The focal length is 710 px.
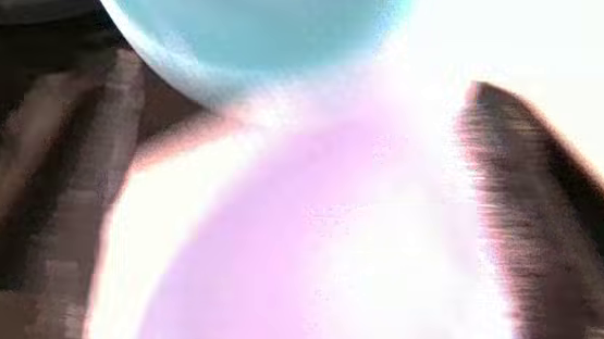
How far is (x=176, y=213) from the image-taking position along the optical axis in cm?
28.4

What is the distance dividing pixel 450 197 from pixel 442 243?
2.3 centimetres

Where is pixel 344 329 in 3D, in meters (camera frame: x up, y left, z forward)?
(-0.072, -0.018, 0.327)

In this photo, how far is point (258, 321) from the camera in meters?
0.307

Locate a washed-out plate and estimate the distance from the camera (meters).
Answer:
(321, 293), 0.322 meters

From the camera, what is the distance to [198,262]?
0.294 meters

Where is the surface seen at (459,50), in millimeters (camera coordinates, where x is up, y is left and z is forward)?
(51, -66, 304)

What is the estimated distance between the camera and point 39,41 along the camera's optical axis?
0.253 meters

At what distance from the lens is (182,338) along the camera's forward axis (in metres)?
0.295

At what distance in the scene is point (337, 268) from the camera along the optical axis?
321mm

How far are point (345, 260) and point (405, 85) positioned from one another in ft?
0.269

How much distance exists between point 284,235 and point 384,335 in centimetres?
7.1

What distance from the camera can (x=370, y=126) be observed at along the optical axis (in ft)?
1.000

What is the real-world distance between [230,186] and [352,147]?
5.5cm

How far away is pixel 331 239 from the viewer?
317mm
